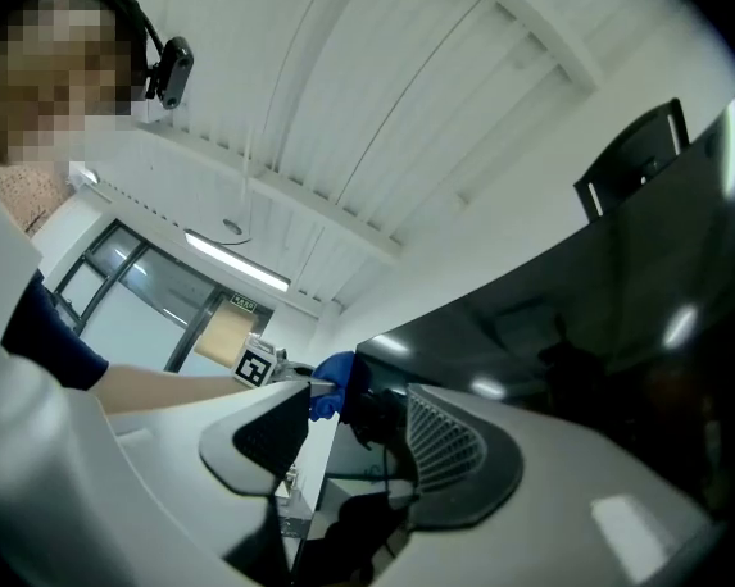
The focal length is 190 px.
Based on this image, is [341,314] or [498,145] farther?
[341,314]

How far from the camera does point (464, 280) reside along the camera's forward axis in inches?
36.12

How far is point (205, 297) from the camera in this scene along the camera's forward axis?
2.272 metres

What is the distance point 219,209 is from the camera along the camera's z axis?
5.484 ft

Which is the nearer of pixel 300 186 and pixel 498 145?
pixel 498 145

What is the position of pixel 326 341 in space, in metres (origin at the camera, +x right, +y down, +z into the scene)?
(-0.516, 0.610, 2.378)

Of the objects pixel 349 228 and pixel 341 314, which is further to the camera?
pixel 341 314

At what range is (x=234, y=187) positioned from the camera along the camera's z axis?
1.447 m

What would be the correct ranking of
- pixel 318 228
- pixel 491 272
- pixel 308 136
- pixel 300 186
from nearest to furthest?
pixel 491 272
pixel 308 136
pixel 300 186
pixel 318 228

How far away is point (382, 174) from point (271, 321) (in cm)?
217.3

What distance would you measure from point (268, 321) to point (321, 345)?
91.5 cm

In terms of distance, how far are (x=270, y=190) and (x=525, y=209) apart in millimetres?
1562

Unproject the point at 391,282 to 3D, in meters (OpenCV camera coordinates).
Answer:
(0.205, -0.092, 1.619)

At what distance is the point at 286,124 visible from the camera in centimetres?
100.2

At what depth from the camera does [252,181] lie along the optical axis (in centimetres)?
117.4

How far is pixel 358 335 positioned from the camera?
5.590 feet

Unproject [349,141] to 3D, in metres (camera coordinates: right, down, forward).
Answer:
(-0.107, -0.982, 1.062)

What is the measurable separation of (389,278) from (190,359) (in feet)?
8.671

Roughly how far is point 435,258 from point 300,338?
2044 millimetres

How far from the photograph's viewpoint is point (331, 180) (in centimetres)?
130.5

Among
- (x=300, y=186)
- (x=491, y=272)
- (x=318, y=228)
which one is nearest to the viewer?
(x=491, y=272)

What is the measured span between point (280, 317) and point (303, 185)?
5.770 ft

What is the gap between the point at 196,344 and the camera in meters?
1.983
